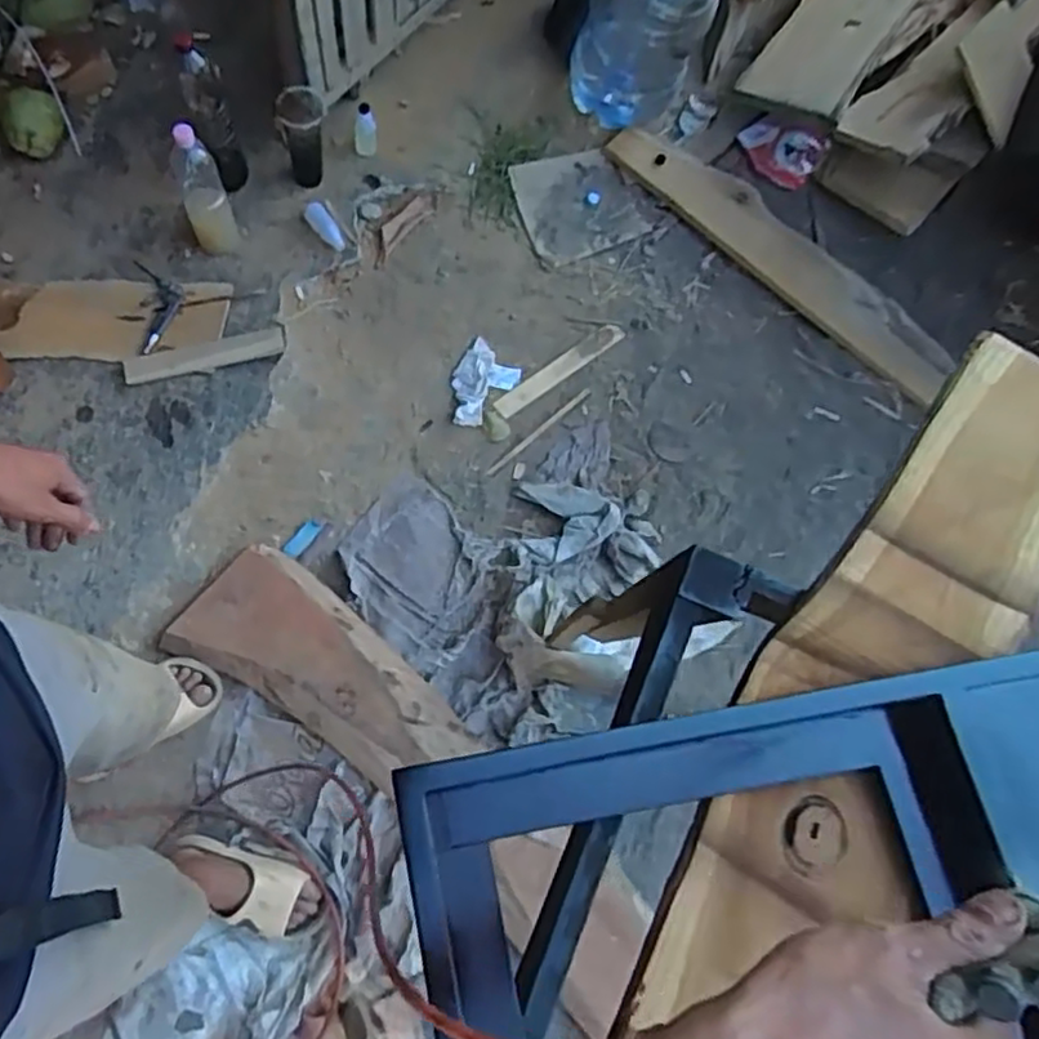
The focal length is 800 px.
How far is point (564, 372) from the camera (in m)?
1.611
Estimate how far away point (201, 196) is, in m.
1.395
